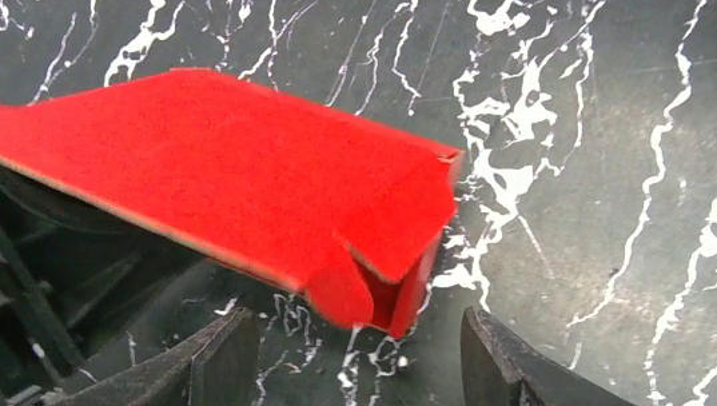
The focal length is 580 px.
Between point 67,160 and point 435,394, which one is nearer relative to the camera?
point 67,160

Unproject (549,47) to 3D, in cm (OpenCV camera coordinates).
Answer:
(9.2, -7.4, 28.0)

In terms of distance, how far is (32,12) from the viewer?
1.207 ft

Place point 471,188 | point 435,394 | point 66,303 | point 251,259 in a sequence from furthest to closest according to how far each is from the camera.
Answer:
point 471,188 → point 435,394 → point 66,303 → point 251,259

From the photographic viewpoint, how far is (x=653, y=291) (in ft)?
0.79

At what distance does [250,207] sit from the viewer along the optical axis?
15.8cm

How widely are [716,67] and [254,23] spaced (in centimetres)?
23.0

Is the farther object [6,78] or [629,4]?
[6,78]

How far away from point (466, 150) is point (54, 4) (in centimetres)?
26.7

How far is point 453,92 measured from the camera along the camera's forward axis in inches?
11.26

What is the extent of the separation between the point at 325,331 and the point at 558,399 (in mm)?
199

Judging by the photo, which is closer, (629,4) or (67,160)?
(67,160)

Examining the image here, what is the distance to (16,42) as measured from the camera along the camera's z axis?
1.200ft

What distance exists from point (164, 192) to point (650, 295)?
199mm

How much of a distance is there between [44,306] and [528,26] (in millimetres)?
241

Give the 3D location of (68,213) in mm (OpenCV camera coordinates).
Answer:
(-96, 4, 197)

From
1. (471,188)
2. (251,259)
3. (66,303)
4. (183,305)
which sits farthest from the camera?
(183,305)

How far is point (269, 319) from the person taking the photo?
0.28 meters

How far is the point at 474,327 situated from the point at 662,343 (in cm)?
15.3

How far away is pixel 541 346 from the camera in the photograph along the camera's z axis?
0.804ft

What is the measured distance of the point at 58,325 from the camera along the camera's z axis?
8.10 inches

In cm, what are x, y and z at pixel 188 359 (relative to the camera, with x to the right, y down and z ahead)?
(-3.0, 2.8, 10.3)

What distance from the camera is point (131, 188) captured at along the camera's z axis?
0.16 meters
